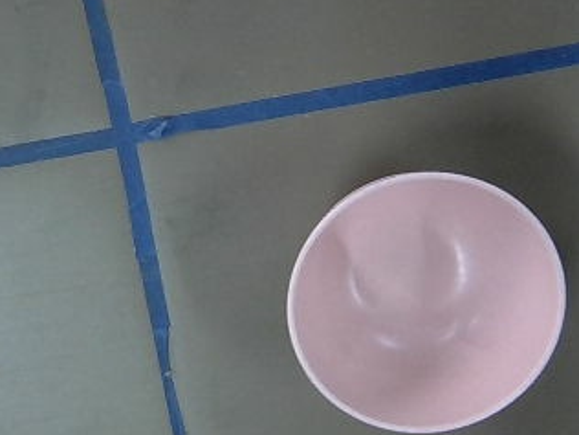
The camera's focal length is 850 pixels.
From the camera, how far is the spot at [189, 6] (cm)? 38.6cm
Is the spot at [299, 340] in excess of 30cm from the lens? Yes
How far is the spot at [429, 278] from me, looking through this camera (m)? 0.418m
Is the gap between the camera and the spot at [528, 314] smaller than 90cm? Yes
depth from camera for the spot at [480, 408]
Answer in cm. 38.8cm
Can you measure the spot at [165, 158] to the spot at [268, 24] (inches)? 3.1in
